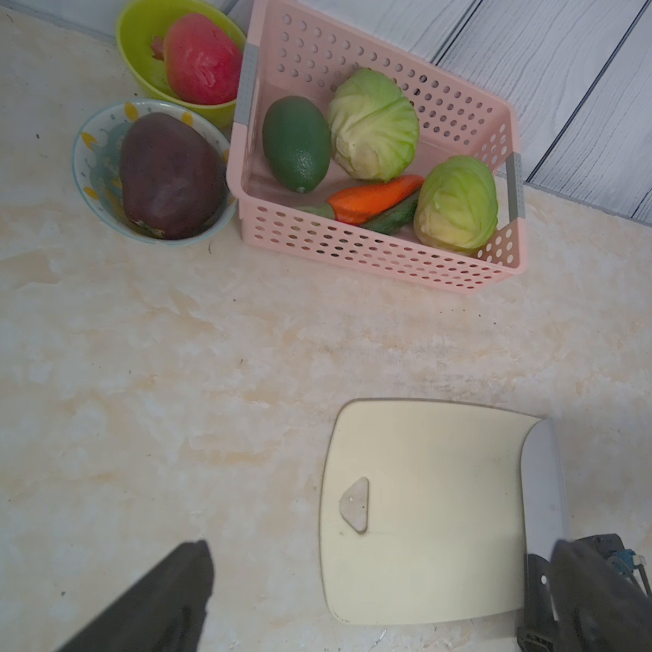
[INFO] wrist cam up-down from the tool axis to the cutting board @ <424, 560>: Down by 25.3 cm.
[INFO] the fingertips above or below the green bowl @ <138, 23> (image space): Below.
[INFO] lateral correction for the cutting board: Right.
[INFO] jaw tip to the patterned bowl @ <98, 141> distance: 34.4 cm.
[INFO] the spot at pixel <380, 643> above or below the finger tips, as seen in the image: Below.
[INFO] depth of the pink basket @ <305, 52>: 37.7 cm.
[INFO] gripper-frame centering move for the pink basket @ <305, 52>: Left by 6.1 cm, then up by 16.2 cm.
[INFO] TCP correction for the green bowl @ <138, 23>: Left by 20.5 cm, then up by 17.5 cm.
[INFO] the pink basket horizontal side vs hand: Left.
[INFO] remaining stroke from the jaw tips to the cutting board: 16.1 cm.
